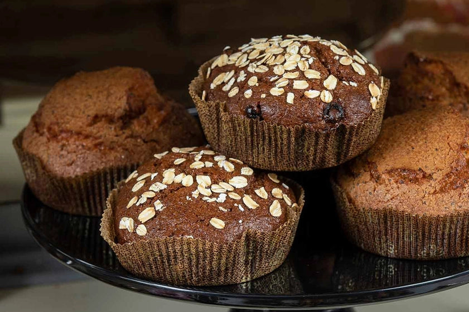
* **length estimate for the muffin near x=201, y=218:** 10.1 centimeters
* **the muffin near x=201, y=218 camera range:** 61.6 centimeters
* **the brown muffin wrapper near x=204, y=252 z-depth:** 60.5 centimeters
